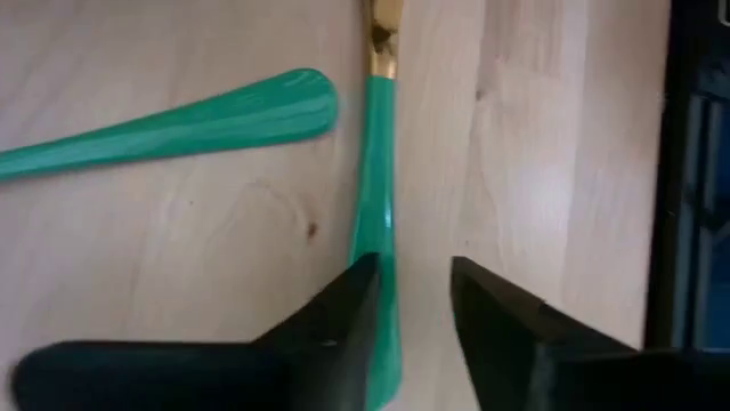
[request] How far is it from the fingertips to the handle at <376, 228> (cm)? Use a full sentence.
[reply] Measured from the fingertips, the handle at <376, 228> is 1.7 cm away.
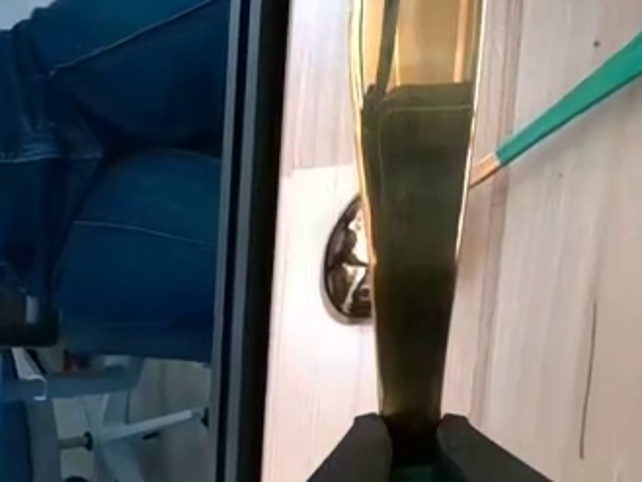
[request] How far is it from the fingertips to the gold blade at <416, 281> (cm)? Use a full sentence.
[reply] Measured from the fingertips, the gold blade at <416, 281> is 3.2 cm away.
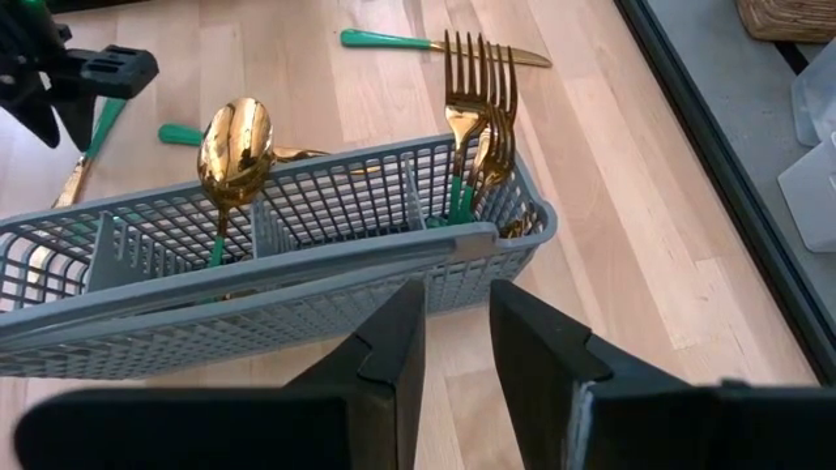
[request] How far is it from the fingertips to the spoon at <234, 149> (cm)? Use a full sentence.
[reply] Measured from the fingertips, the spoon at <234, 149> is 20.6 cm away.
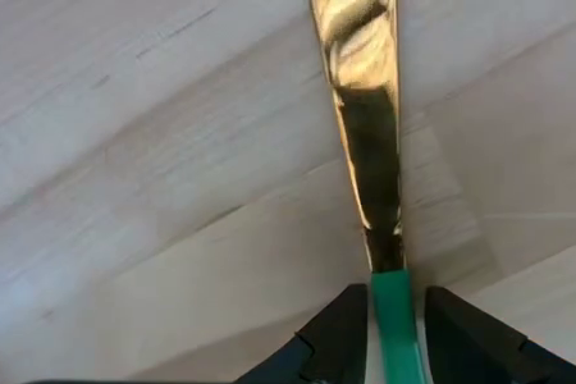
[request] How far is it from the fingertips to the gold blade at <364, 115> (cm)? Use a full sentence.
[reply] Measured from the fingertips, the gold blade at <364, 115> is 4.9 cm away.
